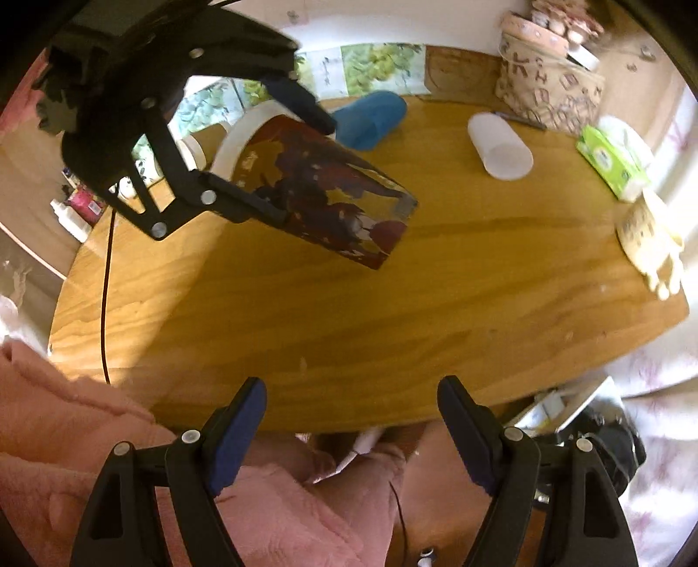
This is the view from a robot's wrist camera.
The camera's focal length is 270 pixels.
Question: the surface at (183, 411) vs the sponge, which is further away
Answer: not found

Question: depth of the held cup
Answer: about 5.0 inches

